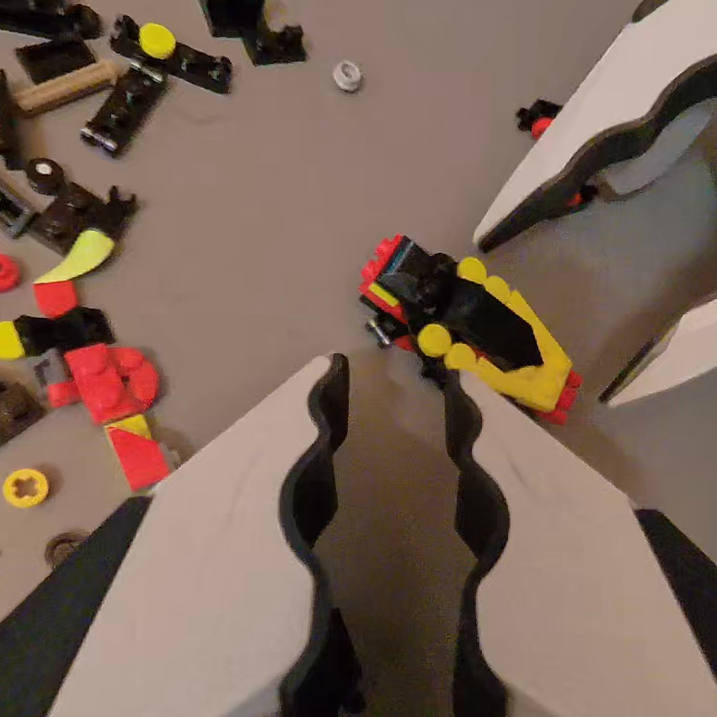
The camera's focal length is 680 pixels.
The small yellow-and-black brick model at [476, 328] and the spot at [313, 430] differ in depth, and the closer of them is the spot at [313, 430].
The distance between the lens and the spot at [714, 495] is 208 millimetres.
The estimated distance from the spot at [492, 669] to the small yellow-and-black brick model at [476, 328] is 108 millimetres.
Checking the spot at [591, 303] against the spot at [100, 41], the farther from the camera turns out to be the spot at [591, 303].
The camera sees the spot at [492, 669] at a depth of 67 millimetres.
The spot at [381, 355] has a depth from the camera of 181 millimetres.
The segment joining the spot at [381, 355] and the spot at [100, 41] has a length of 104 millimetres.
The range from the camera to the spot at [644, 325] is 223 millimetres.
